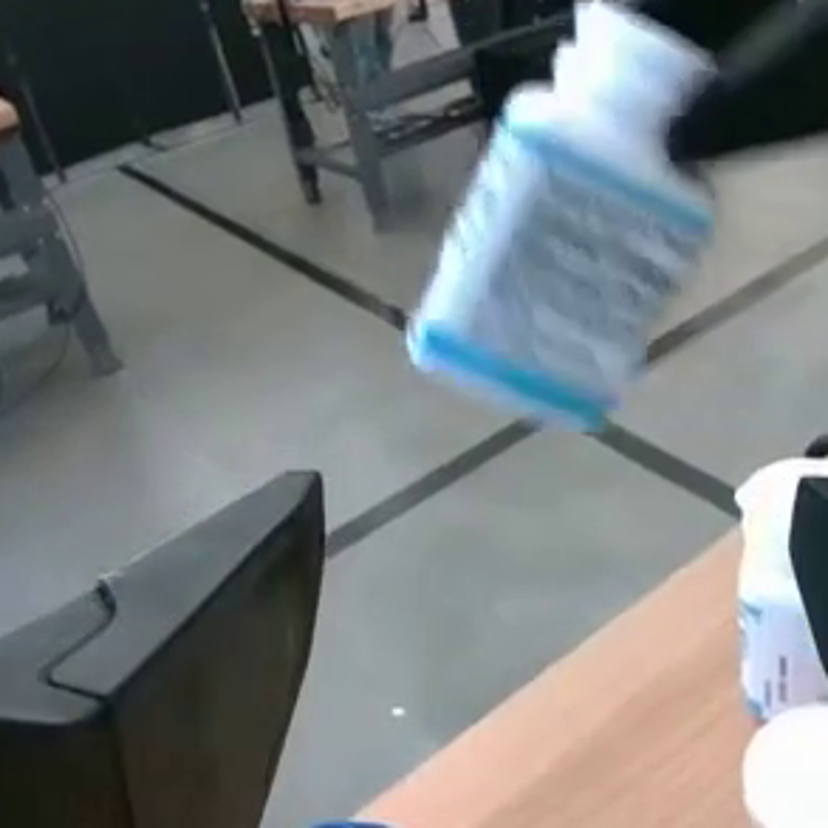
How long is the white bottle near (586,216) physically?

8.7 cm

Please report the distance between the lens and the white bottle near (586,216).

19.5 cm

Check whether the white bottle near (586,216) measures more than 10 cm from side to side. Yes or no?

no

